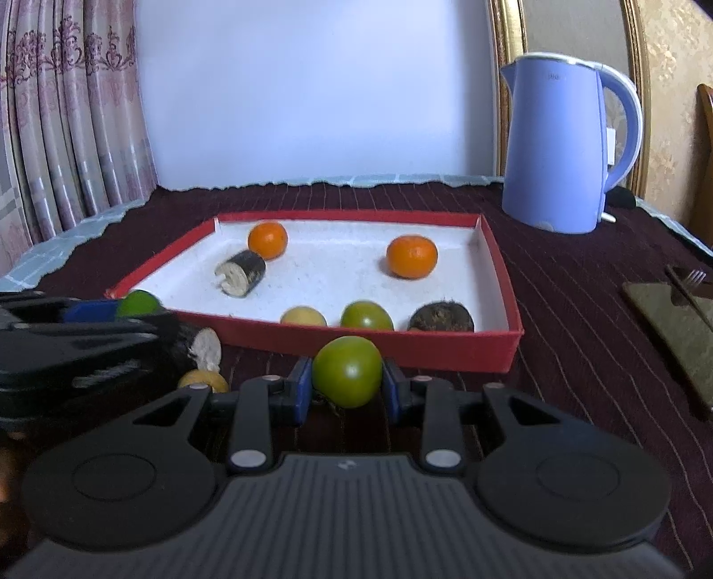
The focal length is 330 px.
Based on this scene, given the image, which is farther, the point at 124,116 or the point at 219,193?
the point at 124,116

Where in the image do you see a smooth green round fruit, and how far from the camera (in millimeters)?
(346, 371), 125 millimeters

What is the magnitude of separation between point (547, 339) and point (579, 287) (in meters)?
0.09

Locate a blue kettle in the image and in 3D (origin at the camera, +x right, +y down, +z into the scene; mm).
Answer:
[566, 147], at (271, -169, 321)

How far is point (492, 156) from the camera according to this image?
2.541ft

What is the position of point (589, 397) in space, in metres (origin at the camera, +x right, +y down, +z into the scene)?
(0.145, 0.068, 0.152)

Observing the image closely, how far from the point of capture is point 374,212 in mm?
348

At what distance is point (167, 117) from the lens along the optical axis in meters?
0.98

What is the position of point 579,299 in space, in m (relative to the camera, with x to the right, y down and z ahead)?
(0.199, 0.013, 0.235)

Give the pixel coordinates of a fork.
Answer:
(695,278)

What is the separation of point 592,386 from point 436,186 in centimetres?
44.5

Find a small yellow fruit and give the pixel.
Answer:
(205, 377)

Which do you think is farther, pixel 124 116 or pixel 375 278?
pixel 124 116

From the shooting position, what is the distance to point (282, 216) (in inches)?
14.76

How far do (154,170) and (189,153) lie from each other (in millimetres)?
214

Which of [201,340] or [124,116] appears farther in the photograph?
[124,116]

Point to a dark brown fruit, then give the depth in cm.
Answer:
[441,317], 20.0 cm

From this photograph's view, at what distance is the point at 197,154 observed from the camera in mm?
1027

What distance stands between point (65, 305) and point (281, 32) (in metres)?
0.96

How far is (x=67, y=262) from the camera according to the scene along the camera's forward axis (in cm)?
42.9

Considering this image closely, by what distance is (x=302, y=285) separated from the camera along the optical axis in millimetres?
295

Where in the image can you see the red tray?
(499, 272)

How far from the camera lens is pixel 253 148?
96.2 cm
